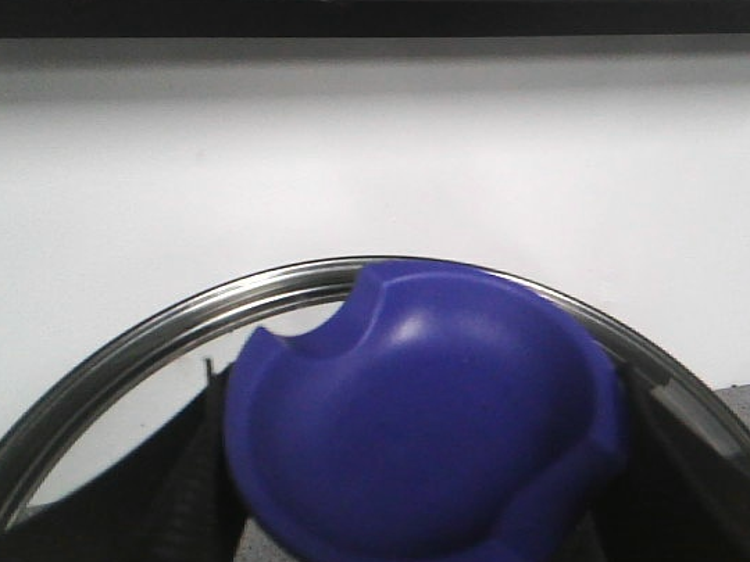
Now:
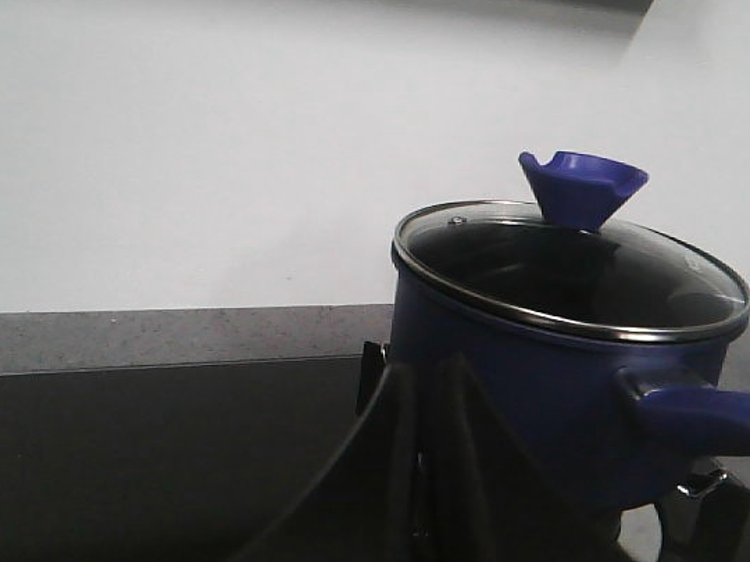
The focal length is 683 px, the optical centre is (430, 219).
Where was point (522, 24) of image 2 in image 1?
[615, 99]
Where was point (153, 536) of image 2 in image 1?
out of view
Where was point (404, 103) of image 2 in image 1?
[461, 218]
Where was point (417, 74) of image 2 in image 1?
[476, 181]
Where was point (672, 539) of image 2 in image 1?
out of view
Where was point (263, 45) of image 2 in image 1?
[271, 176]
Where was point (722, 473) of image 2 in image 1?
out of view
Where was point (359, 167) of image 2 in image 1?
hidden
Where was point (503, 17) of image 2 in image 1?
[589, 94]
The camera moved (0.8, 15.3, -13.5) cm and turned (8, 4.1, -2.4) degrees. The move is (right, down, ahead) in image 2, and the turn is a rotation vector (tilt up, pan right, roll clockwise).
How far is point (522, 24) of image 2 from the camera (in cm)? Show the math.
Match in image 1: (615, 99)
Lens distortion: small
With the camera's turn undone = (615, 99) rotated by (-8, -4.1, 2.4) degrees = (564, 203)
Parallax in y = 203 - 24 = 179 px
Pixels from centre = 203 - 219 = -16 px
Depth = (focal length * move down - pixels from centre * move ahead) / parallax = (683 * 15.3 - (-16) * (-13.5)) / 179 = (10449.9 - 216) / 179 = 10233.9 / 179 = 57.2 cm
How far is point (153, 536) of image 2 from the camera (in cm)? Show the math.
Match in image 1: out of view, so can't triangulate
Depth ~ 33.1 cm
